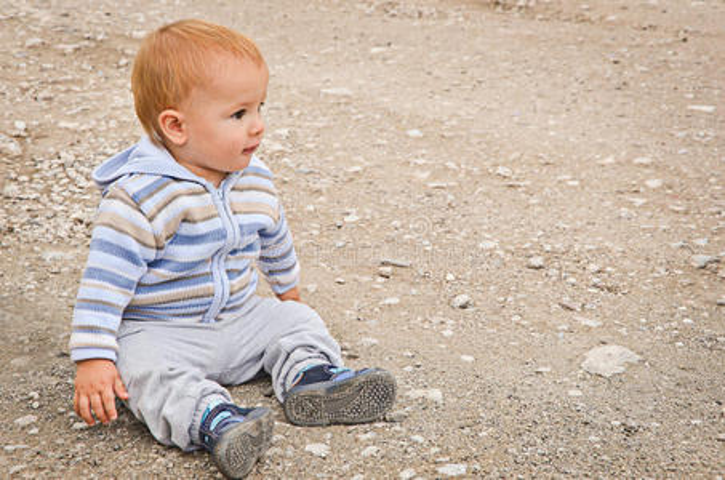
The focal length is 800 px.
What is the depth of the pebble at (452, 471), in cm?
266.8
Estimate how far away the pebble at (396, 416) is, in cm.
298.6
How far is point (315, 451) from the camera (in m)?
2.77
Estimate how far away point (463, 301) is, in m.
4.02
